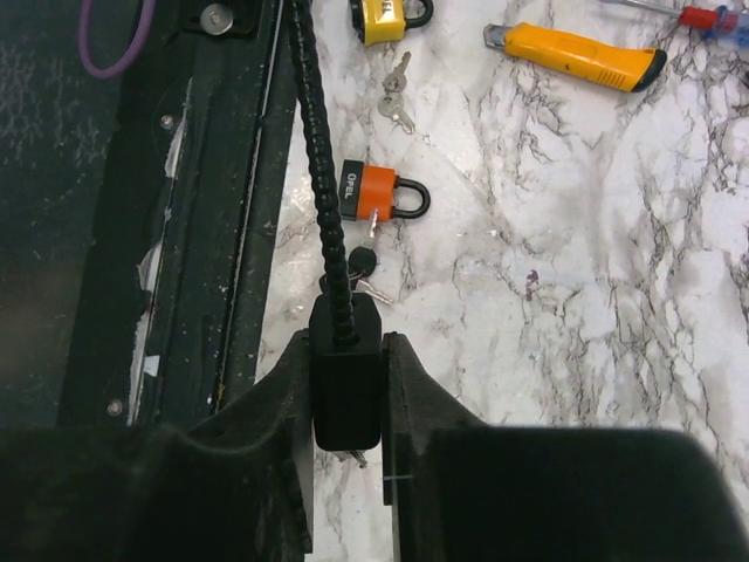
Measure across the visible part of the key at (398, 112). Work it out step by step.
Real size ≈ 3.8 cm
Endpoints: (383, 96), (413, 127)
Size in the image = √((413 − 383)² + (127 − 96)²) = 43 px
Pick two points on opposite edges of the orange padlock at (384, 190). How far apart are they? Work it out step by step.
Real size ≈ 4.0 cm
Endpoints: (384, 220), (385, 169)
Size in the image = √((385 − 384)² + (220 − 169)²) = 51 px
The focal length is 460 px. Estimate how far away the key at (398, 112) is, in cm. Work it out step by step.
Depth = focal length × real size / size in the image = 460 × 3.8 / 43 = 40.7 cm
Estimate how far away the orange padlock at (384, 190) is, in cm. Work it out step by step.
Depth = focal length × real size / size in the image = 460 × 4.0 / 51 = 36.1 cm
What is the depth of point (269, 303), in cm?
36.8
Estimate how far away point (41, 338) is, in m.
0.37
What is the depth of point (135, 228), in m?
0.38
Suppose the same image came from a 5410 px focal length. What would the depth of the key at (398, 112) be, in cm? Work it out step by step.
Depth = focal length × real size / size in the image = 5410 × 3.8 / 43 = 478.1 cm
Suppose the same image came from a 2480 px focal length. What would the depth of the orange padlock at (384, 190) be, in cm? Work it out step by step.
Depth = focal length × real size / size in the image = 2480 × 4.0 / 51 = 194.5 cm
